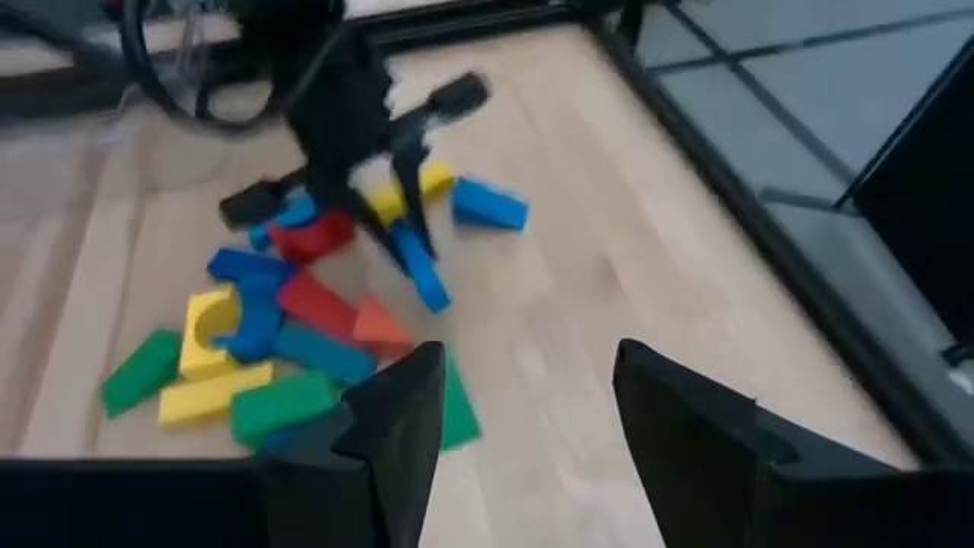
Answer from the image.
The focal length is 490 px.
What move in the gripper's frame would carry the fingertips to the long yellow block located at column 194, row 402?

left by 20.2 centimeters; down by 13.0 centimeters; forward by 16.9 centimeters

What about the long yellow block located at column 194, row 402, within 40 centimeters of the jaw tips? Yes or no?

yes

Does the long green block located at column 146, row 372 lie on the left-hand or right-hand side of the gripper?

left

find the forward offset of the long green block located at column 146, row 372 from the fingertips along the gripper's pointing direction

18.8 centimeters

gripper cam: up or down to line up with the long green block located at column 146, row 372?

down

